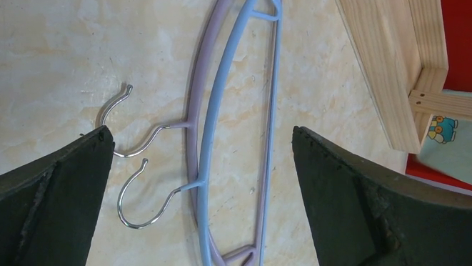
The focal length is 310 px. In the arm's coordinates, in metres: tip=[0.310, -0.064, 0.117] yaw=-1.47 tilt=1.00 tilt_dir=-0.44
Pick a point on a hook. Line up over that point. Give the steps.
Hook: pixel (124, 94)
Where the gripper would land: (113, 112)
Error right in the image ≈ 0.008 m
Error up in the image ≈ 0.014 m
Image right, in the arm's axes = (cos(yaw), sin(yaw)) = (cos(-1.47), sin(-1.47)) = (0.101, -0.995)
Image up, in the arm's axes = (-sin(yaw), cos(yaw)) = (0.995, 0.101)
Move = error right * image right + error up * image up = 0.008 * (0.101, -0.995) + 0.014 * (0.995, 0.101) = (0.015, -0.007) m
Target = tip + move = (0.310, -0.064) + (0.015, -0.007) = (0.325, -0.071) m
Length of the move = sqrt(0.015^2 + (-0.007)^2) = 0.017 m
Lined up before the move (within 0.02 m)? 0.017 < 0.02, so yes
